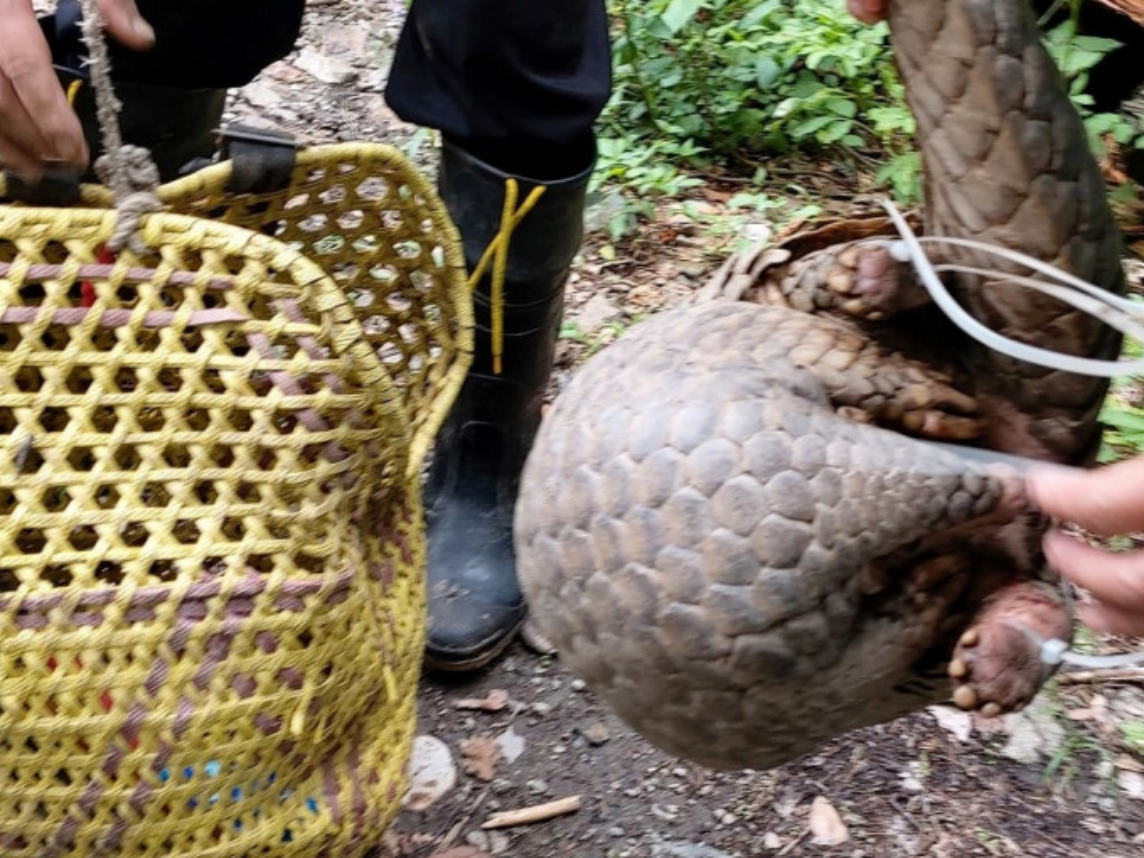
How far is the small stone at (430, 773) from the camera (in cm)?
188.1
